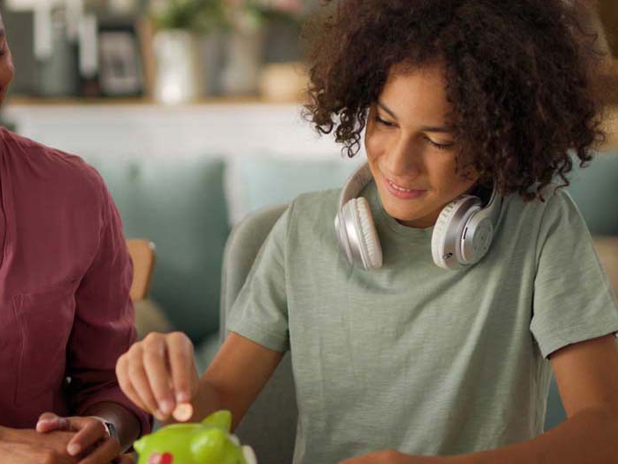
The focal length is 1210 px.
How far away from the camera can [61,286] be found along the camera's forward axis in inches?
55.2

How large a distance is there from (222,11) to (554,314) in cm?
414

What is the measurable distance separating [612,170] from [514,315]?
8.42 ft

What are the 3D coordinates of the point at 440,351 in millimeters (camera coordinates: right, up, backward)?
(151, -138, -1409)

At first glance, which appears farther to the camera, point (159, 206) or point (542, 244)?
point (159, 206)

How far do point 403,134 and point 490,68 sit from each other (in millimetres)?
115

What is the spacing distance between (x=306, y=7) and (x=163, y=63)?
79 centimetres

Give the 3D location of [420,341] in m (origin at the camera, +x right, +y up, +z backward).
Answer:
(0.13, -0.13, -1.41)

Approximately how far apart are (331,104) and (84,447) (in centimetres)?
53

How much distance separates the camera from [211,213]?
3.58 m

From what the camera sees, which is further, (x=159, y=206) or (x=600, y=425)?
(x=159, y=206)

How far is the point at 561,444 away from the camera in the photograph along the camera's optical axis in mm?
1155

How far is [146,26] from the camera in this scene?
5441 millimetres

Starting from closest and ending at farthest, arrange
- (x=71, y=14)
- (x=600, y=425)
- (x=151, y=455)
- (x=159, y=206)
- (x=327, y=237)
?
(x=151, y=455)
(x=600, y=425)
(x=327, y=237)
(x=159, y=206)
(x=71, y=14)

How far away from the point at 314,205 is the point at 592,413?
1.44 feet

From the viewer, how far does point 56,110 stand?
5228 mm

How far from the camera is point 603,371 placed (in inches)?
50.2

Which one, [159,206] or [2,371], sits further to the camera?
[159,206]

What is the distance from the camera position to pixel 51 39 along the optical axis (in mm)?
5268

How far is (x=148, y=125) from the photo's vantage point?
532cm

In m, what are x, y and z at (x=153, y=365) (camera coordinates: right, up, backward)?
(-0.14, -0.12, -1.09)

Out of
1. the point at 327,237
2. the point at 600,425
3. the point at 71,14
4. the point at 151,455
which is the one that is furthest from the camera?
the point at 71,14

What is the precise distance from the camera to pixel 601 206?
150 inches
